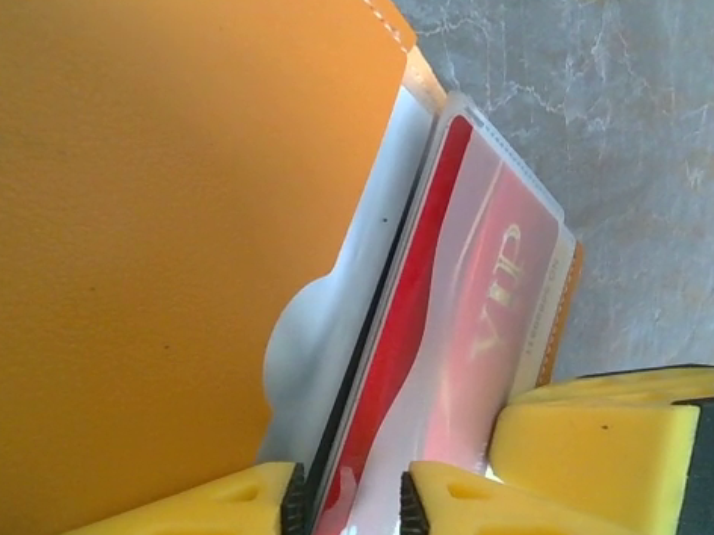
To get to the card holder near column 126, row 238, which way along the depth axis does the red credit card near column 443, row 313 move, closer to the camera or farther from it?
Closer
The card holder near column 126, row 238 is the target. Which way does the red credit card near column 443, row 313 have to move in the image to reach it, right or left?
Left
